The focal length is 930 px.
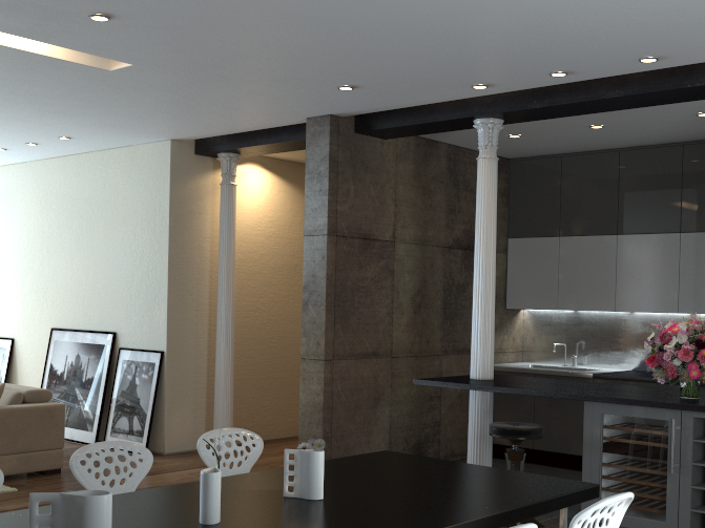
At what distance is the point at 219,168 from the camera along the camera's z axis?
30.6 feet

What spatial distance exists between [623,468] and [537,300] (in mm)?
3565

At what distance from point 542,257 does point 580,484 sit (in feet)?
17.8

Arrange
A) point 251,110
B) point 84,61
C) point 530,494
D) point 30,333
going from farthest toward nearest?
point 30,333 > point 251,110 > point 84,61 > point 530,494

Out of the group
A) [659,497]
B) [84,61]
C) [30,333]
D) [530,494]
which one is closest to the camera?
[530,494]

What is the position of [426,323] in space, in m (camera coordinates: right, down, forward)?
(0.67, 0.55, 8.48)

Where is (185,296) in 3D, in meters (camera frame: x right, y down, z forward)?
(-1.61, 0.32, 8.98)

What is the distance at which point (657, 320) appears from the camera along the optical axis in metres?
8.81

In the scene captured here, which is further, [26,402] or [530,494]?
[26,402]

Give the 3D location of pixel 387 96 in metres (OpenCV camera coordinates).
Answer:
(0.25, -1.21, 6.84)

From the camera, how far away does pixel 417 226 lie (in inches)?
331

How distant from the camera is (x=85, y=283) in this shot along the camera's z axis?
9.74m

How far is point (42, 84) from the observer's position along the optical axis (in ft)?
22.1

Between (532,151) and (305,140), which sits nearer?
(305,140)

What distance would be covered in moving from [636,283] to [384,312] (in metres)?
2.42

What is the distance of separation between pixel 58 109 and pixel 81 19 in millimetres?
2633

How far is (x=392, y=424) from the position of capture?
810 cm

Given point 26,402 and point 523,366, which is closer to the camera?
point 26,402

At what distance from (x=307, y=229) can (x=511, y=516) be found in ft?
14.7

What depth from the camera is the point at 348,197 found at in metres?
7.69

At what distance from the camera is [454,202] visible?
8.83 metres

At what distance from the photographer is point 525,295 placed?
9.34 m

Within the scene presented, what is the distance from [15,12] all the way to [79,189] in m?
4.99
